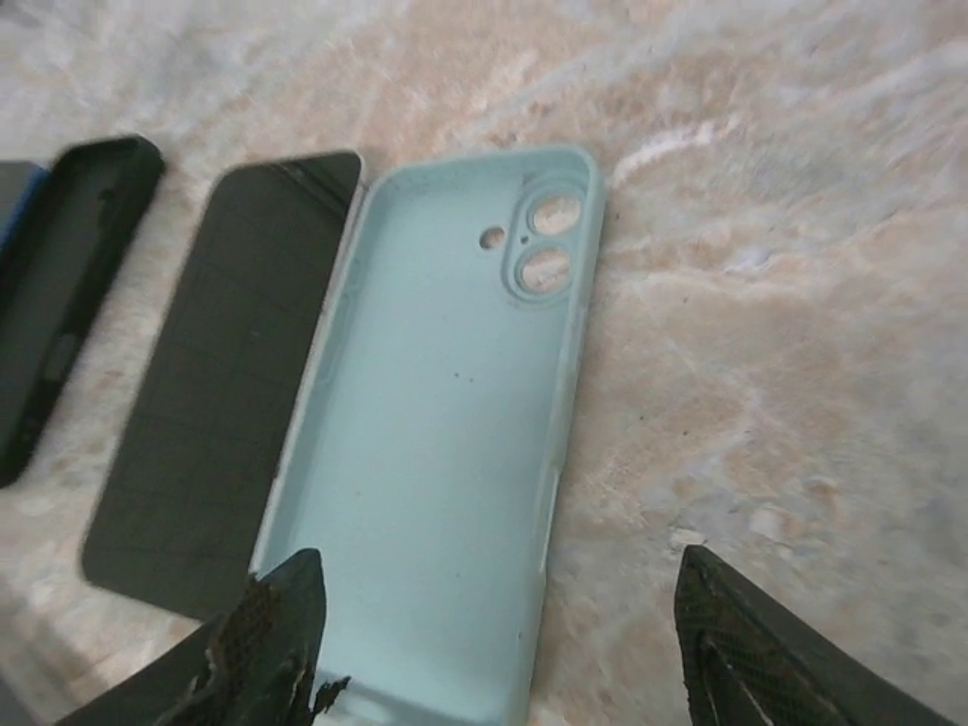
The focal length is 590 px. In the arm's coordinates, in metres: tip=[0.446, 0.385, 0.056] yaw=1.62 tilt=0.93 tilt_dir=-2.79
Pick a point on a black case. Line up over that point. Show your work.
Black case: at (76, 230)
Spot straight below the gripper: (570, 592)
Error right in the image ≈ -0.203 m
Error up in the image ≈ 0.144 m
Image right, in the arm's axes = (cos(yaw), sin(yaw)) = (cos(1.62), sin(1.62)) = (-0.049, 0.999)
Image up, in the arm's axes = (-sin(yaw), cos(yaw)) = (-0.999, -0.049)
Move = error right × image right + error up × image up = -0.203 × (-0.049, 0.999) + 0.144 × (-0.999, -0.049) = (-0.134, -0.210) m
Goal = tip + move = (0.446, 0.385) + (-0.134, -0.210) = (0.312, 0.175) m
Length of the move = √((-0.134)² + (-0.210)²) = 0.249 m
Lined up before the move (within 0.02 m)? 0.249 ≥ 0.02, so no
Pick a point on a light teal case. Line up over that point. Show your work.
Light teal case: at (425, 452)
Spot straight below the gripper: (570, 592)
Error right in the image ≈ -0.036 m
Error up in the image ≈ 0.034 m
Image right, in the arm's axes = (cos(yaw), sin(yaw)) = (cos(1.62), sin(1.62)) = (-0.049, 0.999)
Image up, in the arm's axes = (-sin(yaw), cos(yaw)) = (-0.999, -0.049)
Move = error right × image right + error up × image up = -0.036 × (-0.049, 0.999) + 0.034 × (-0.999, -0.049) = (-0.032, -0.038) m
Goal = tip + move = (0.446, 0.385) + (-0.032, -0.038) = (0.414, 0.347) m
Length of the move = √((-0.032)² + (-0.038)²) = 0.050 m
Lined up before the move (within 0.02 m)? 0.050 ≥ 0.02, so no
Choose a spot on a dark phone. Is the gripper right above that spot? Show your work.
Dark phone: at (173, 533)
Spot straight below the gripper: (570, 592)
Error right in the image ≈ -0.112 m
Error up in the image ≈ 0.017 m
Image right, in the arm's axes = (cos(yaw), sin(yaw)) = (cos(1.62), sin(1.62)) = (-0.049, 0.999)
Image up, in the arm's axes = (-sin(yaw), cos(yaw)) = (-0.999, -0.049)
Move = error right × image right + error up × image up = -0.112 × (-0.049, 0.999) + 0.017 × (-0.999, -0.049) = (-0.011, -0.113) m
Goal = tip + move = (0.446, 0.385) + (-0.011, -0.113) = (0.435, 0.272) m
Length of the move = √((-0.011)² + (-0.113)²) = 0.114 m
Lined up (within 0.02 m)? 0.114 ≥ 0.02, so no
